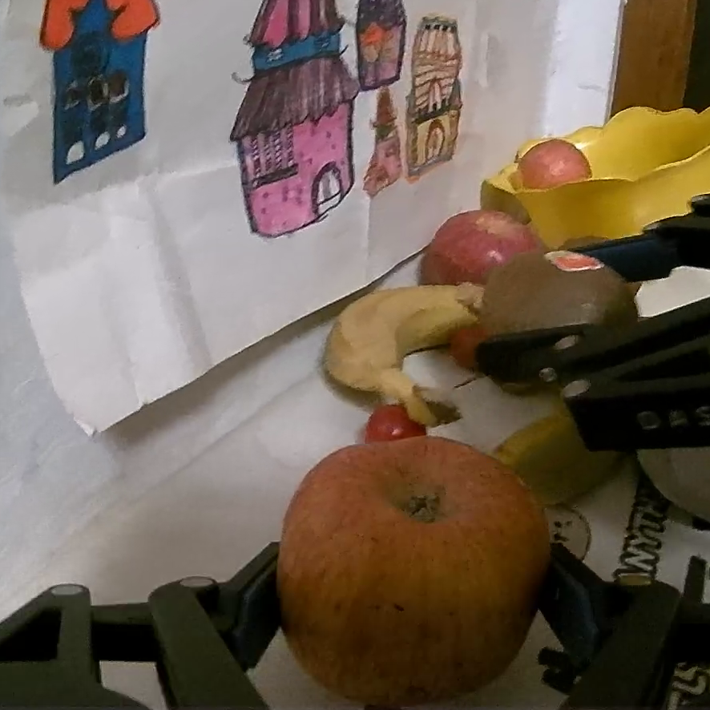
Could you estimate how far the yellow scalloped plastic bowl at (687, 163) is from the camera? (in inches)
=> 13.8 inches
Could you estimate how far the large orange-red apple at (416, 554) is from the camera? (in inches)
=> 4.5 inches
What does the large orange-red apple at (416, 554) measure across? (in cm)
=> 5.9 centimeters
